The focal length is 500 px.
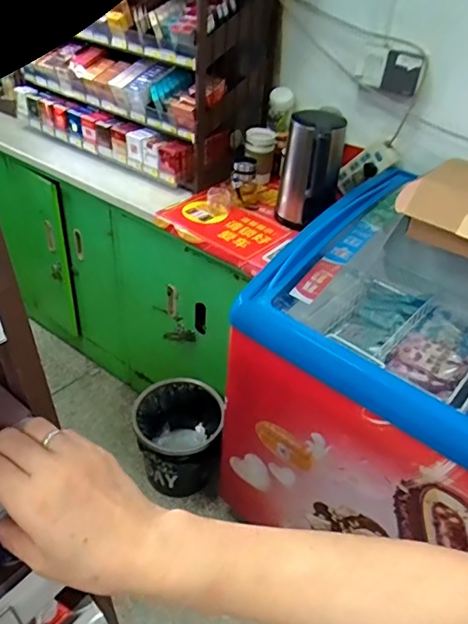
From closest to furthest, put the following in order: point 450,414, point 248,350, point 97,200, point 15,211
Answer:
point 450,414, point 248,350, point 97,200, point 15,211

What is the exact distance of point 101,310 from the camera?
176.9cm

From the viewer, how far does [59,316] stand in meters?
1.934

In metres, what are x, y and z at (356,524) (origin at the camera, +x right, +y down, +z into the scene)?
(0.261, 0.451, 1.061)

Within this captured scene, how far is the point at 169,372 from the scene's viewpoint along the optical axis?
1671mm

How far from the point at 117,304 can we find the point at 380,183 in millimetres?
940

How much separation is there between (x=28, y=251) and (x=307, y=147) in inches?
43.13

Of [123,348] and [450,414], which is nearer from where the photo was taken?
[450,414]

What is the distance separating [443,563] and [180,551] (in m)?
0.163

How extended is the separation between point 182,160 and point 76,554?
117.1cm

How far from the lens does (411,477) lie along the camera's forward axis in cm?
88.9

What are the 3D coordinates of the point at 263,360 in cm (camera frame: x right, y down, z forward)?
(6.1, 9.8, 101.1)

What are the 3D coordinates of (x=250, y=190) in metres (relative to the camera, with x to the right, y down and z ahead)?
(0.042, -0.319, 1.308)

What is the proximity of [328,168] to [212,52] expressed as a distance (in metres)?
0.417

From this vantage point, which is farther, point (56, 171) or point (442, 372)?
point (56, 171)

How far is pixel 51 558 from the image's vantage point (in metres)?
0.307

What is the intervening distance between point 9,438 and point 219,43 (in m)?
1.171

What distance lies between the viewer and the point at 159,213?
1.282 meters

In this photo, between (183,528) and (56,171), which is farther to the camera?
(56,171)

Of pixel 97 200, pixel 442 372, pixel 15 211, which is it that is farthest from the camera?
pixel 15 211

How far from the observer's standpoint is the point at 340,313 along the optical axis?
1452 millimetres

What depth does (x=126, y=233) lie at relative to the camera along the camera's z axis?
1.452 m

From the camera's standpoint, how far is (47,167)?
62.19 inches
